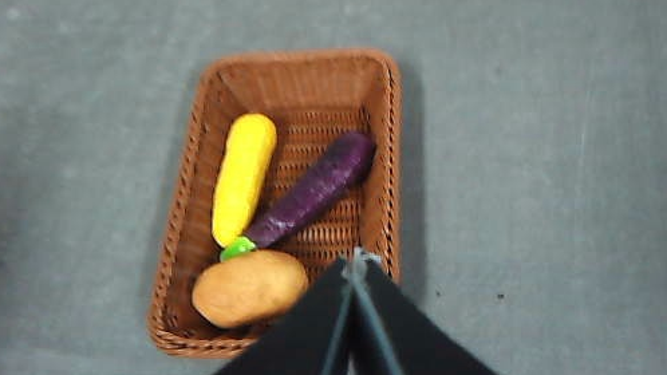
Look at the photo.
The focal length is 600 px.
1. Depth reading at the orange-brown potato at x=251, y=289? I need it in centimeters. A rough figure will do.
Around 46 centimetres.
2. Looking at the picture, what's the actual width of the orange-brown potato at x=251, y=289? I need it in centimeters. A rough figure will do.
Around 5 centimetres.
3. longest dimension the purple eggplant at x=311, y=193
I need it in centimeters. A rough figure will do.
Around 13 centimetres.
4. What's the distance to the basket at x=377, y=122 from the camera position? I need it in centimeters. A rough figure will do.
Around 57 centimetres.
5. What gripper opening do I need for the yellow corn at x=245, y=177? I need it in centimeters. A rough figure will do.
Around 4 centimetres.
6. Can you measure the yellow corn at x=245, y=177 to the orange-brown potato at x=251, y=289? I need it in centimeters. A rough figure will do.
Around 11 centimetres.
